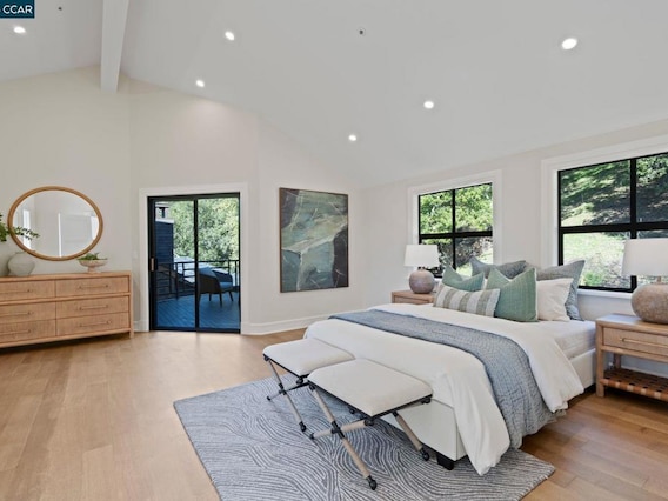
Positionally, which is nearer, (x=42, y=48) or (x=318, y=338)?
(x=318, y=338)

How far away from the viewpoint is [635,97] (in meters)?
2.77

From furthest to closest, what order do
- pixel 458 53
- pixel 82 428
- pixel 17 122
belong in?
pixel 17 122
pixel 458 53
pixel 82 428

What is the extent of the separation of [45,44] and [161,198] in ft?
6.79

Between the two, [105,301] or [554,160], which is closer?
[554,160]

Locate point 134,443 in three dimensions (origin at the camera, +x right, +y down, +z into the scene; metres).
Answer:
(-1.24, 1.20, 2.22)

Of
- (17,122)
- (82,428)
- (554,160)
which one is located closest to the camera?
(82,428)

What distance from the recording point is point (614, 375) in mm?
2840

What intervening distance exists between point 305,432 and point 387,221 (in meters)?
3.73

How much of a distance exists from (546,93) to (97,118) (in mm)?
5393

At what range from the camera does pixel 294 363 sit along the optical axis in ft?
7.83

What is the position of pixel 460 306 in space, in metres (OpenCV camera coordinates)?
(1.13, 0.50, 3.18)

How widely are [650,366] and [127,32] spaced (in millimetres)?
6043

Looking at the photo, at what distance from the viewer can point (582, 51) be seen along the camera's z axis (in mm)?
2578

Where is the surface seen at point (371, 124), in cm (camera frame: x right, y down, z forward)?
(45, -153, 430)

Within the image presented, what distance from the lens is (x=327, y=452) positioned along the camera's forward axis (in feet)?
6.87

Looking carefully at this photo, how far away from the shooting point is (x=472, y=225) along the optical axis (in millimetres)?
4513

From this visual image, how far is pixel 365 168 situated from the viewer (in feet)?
17.4

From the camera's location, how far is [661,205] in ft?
9.78

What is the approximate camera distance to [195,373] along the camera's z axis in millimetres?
3483

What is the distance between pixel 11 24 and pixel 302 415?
446 centimetres

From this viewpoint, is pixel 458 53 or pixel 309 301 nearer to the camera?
pixel 458 53

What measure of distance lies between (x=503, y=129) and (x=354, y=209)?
8.77ft
